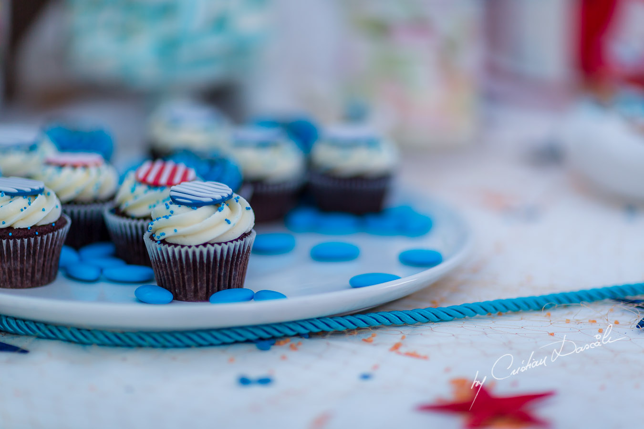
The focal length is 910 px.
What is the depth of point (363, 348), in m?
0.416
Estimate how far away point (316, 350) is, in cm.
41.5
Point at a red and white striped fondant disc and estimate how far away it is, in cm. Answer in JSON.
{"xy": [164, 173], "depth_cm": 48.8}
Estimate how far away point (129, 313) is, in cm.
40.3
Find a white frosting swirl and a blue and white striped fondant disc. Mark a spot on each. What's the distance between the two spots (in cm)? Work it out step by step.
White frosting swirl: pixel (202, 222), depth ≈ 43.2 cm
Blue and white striped fondant disc: pixel (200, 193), depth ≈ 44.2 cm
Gap in the image plane ≈ 1.4 cm
Depth gap = 44.2 - 43.2 = 1.0 cm
Distance = √(gap in the image plane² + depth gap²) = √(1.4² + 1.0²) = 1.7 cm
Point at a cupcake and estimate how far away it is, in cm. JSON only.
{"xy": [201, 240], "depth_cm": 43.5}
